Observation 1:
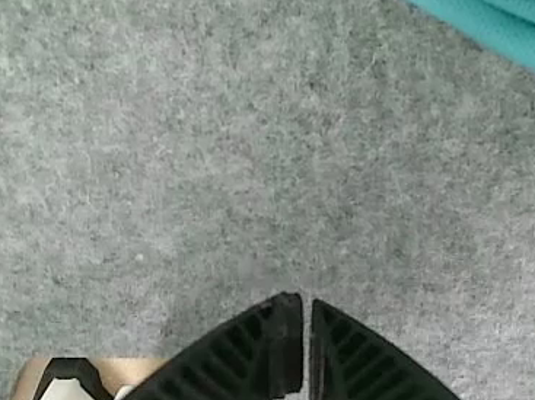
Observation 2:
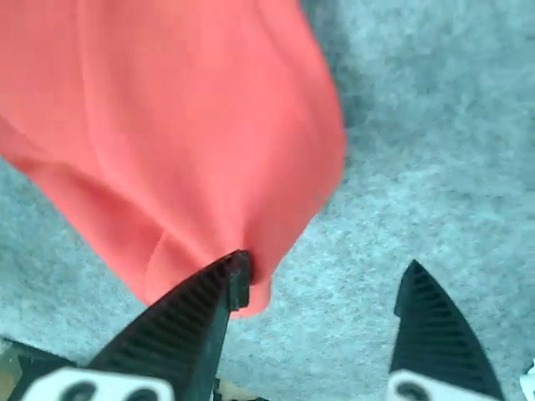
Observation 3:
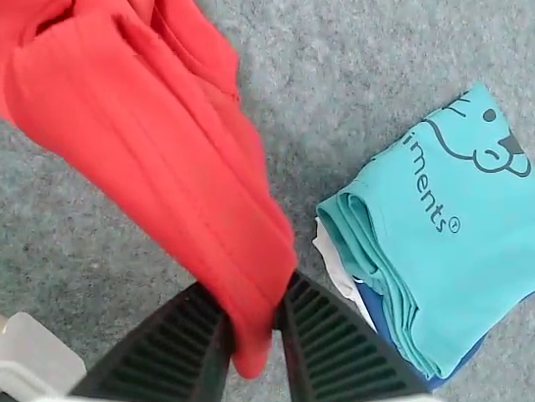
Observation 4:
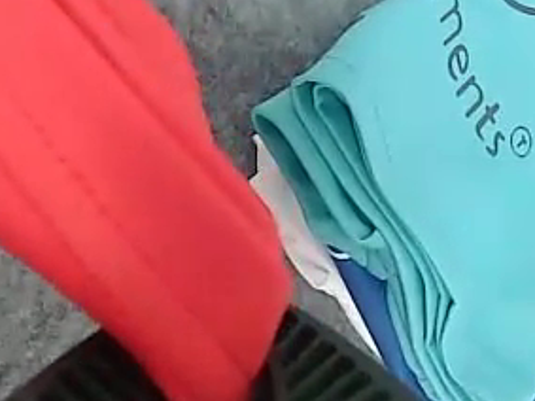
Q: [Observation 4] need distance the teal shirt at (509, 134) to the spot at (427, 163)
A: 5.0 cm
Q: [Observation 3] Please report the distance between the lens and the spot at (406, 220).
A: 27.8 cm
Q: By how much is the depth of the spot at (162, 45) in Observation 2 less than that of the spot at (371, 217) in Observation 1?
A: 9.0 cm
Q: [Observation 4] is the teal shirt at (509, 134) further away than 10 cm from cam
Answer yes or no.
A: yes
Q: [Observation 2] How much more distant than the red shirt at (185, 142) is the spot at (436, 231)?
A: 2.8 cm
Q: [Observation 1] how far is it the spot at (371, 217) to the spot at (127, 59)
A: 9.0 cm
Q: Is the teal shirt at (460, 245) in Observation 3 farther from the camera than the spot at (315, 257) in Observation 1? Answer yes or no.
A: yes
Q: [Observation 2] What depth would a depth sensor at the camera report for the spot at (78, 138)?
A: 14.9 cm
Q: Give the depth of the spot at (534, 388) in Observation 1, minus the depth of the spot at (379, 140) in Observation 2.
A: 8.7 cm
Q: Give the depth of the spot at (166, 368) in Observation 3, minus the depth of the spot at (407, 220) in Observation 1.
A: -12.3 cm
